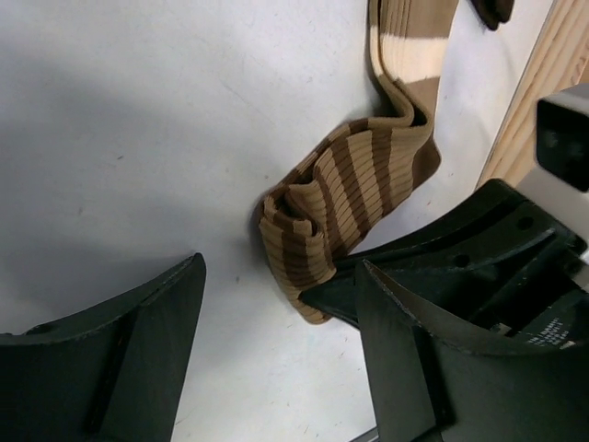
**Camera distance of the point at (62, 387)?**
From the lens, the point at (62, 387) is about 6.0 centimeters away.

**Which is closer: the point at (272, 260), the point at (437, 324)?**
Measured from the camera, the closer of the point at (272, 260) and the point at (437, 324) is the point at (437, 324).

**Compute the depth of the point at (181, 252) in camera coordinates.**
Looking through the camera, the point at (181, 252) is about 14.6 centimeters away.

**What's the range from the camera to the point at (417, 118)?**
From the lens, the point at (417, 118) is about 20.8 centimeters away.

